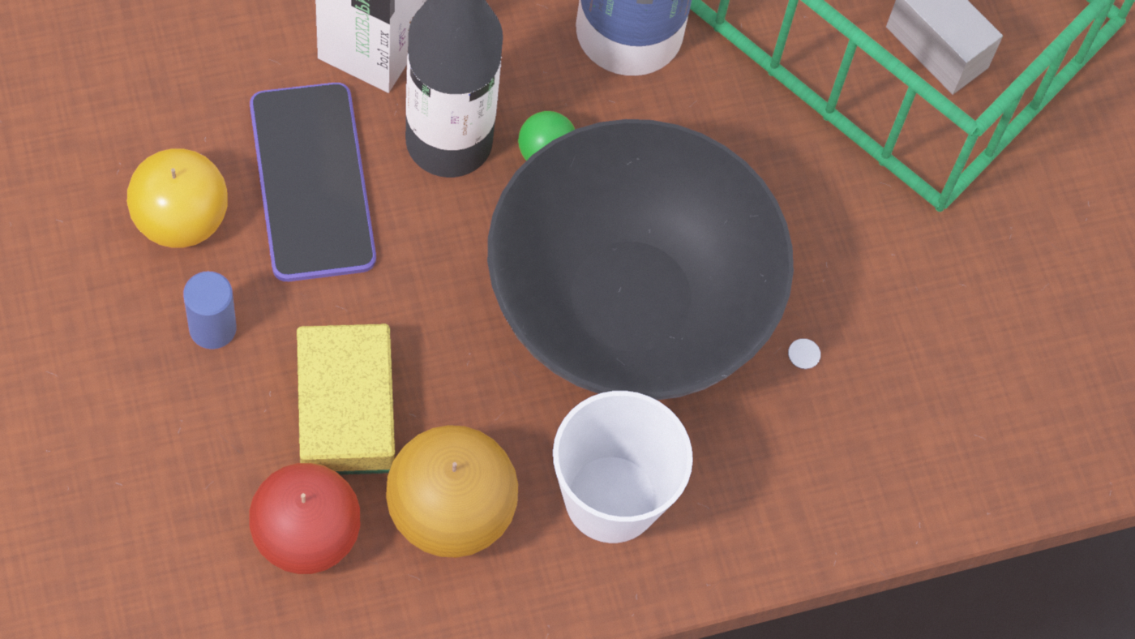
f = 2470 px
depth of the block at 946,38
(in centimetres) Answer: around 170 centimetres
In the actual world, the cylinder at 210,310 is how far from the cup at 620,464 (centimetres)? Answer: around 28 centimetres
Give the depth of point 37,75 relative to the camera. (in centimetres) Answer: around 169 centimetres
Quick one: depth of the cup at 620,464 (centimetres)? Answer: around 160 centimetres
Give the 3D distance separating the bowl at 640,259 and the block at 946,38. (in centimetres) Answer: around 26 centimetres
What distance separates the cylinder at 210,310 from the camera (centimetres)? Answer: around 157 centimetres
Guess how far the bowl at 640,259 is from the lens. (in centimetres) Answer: around 166 centimetres
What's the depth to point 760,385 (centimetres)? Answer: around 163 centimetres
